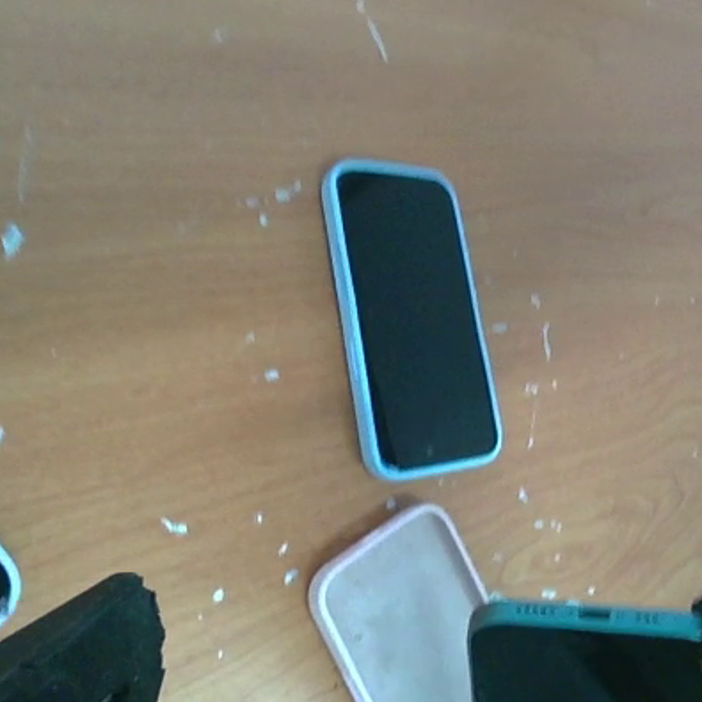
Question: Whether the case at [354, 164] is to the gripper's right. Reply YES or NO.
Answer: NO

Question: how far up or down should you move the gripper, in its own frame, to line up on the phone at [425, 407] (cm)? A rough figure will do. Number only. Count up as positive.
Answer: -8

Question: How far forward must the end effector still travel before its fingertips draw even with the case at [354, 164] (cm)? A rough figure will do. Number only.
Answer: 27

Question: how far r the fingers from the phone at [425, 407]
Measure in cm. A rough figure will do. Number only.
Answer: 23

